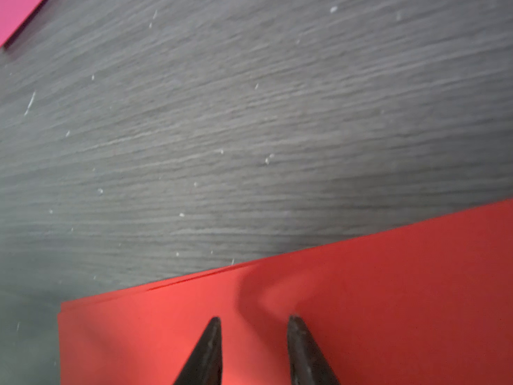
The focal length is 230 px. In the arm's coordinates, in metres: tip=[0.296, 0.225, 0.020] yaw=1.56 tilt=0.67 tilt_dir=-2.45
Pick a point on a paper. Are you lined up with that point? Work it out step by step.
Paper: at (427, 291)
Where the gripper would land if lowered vertically: (268, 322)
Error right in the picture: about 0.057 m
Error up in the picture: about 0.022 m
Picture right, in the arm's axes = (cos(yaw), sin(yaw)) = (cos(1.56), sin(1.56)) = (0.011, 1.000)
Picture up, in the arm's axes = (-sin(yaw), cos(yaw)) = (-1.000, 0.011)
Move = error right * picture right + error up * picture up = 0.057 * (0.011, 1.000) + 0.022 * (-1.000, 0.011) = (-0.021, 0.057) m
Target = tip + move = (0.296, 0.225) + (-0.021, 0.057) = (0.275, 0.282) m
Length of the move = sqrt((-0.021)^2 + 0.057^2) = 0.061 m
Lined up (within 0.02 m)? 0.061 >= 0.02, so no
